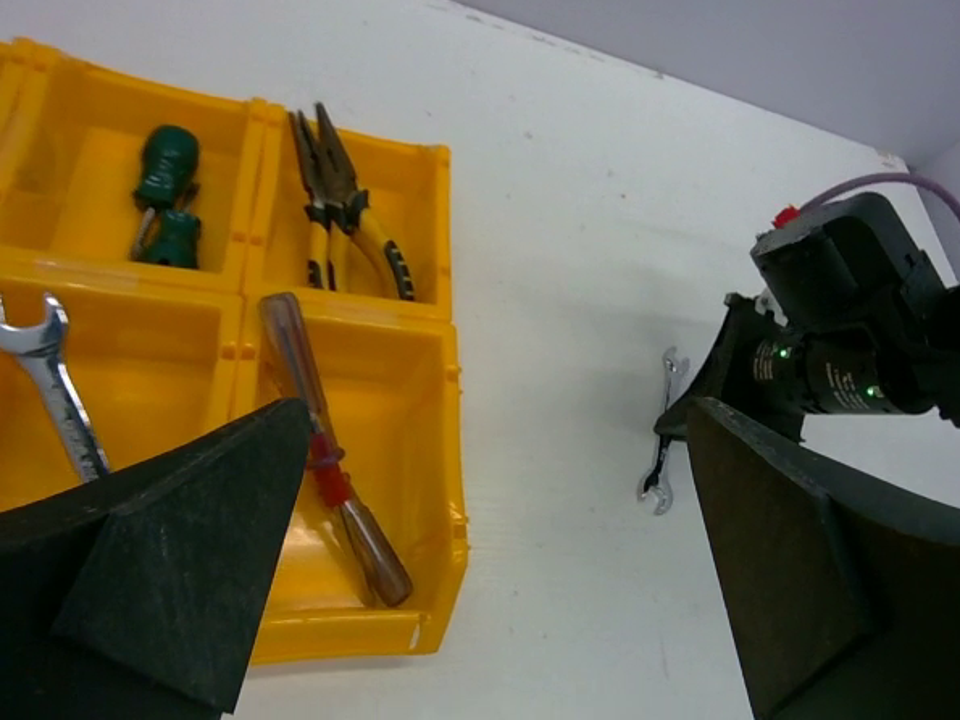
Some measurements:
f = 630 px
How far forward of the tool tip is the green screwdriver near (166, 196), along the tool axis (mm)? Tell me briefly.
About 237 mm.

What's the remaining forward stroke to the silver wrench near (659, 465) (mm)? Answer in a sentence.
The silver wrench near (659, 465) is 153 mm ahead.

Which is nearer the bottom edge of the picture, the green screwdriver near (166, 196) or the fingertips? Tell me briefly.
The fingertips are nearer the bottom of the picture than the green screwdriver near (166, 196).

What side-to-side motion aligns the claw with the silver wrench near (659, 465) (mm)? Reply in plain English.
114 mm to the right to line up with the silver wrench near (659, 465).

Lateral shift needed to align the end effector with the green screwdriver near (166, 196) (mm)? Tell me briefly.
From here, 216 mm to the left.

